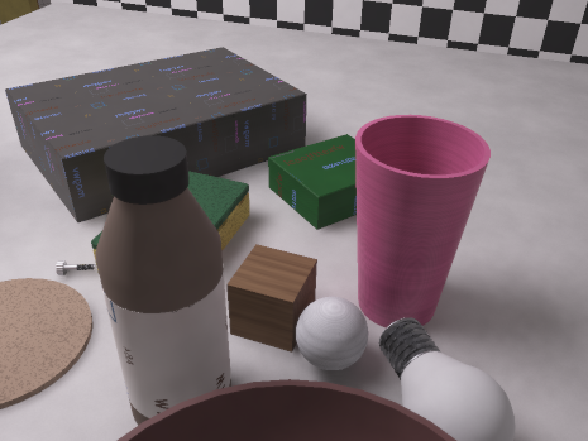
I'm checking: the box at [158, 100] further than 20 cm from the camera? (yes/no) yes
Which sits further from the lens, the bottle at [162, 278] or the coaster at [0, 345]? coaster
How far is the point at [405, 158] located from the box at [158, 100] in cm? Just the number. 23.5
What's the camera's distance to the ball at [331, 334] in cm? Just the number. 29.2
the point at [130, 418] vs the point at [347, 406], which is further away point at [130, 418]
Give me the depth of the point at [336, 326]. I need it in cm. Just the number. 29.3
